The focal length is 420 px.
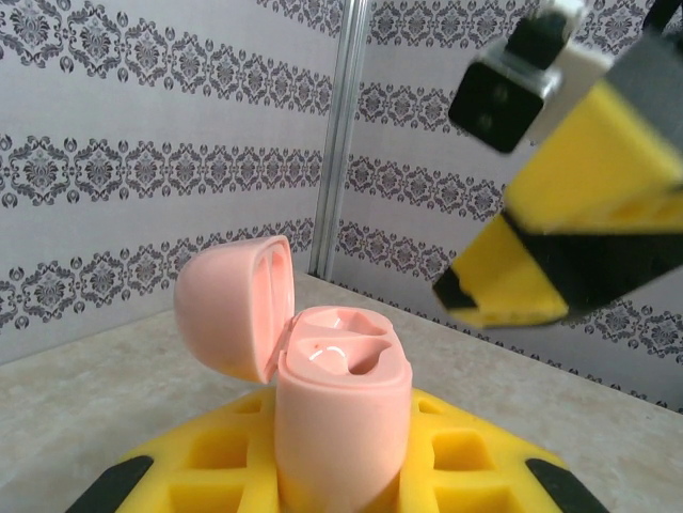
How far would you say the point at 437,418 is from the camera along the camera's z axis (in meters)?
0.072

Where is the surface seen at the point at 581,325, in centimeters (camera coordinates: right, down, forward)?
(39.1, 10.3, 65.9)

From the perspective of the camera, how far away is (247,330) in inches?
2.66

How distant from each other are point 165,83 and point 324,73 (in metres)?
0.337

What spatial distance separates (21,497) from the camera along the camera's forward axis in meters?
0.305

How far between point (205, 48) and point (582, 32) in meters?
0.526

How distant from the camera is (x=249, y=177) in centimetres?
67.7

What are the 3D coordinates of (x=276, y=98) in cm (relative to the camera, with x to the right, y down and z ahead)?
(-9.3, -26.1, 68.0)

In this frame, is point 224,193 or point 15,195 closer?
point 15,195

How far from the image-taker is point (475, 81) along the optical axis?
0.205 m

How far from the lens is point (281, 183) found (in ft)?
2.449

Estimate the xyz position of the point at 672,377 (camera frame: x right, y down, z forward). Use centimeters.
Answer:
(49.2, 17.1, 60.3)

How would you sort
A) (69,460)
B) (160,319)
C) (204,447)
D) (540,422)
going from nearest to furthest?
(204,447) → (69,460) → (540,422) → (160,319)

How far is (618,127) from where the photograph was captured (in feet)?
0.358

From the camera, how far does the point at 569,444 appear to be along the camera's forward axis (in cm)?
45.1

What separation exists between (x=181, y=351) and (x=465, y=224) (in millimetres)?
501

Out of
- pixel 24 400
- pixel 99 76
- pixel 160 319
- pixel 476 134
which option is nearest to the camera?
pixel 476 134

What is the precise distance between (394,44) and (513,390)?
60.1cm

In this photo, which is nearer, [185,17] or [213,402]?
[213,402]

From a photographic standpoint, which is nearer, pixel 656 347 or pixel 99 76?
pixel 99 76

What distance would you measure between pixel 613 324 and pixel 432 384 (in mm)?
326

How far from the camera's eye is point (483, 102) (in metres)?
0.208

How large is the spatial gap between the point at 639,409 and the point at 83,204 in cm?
72.5
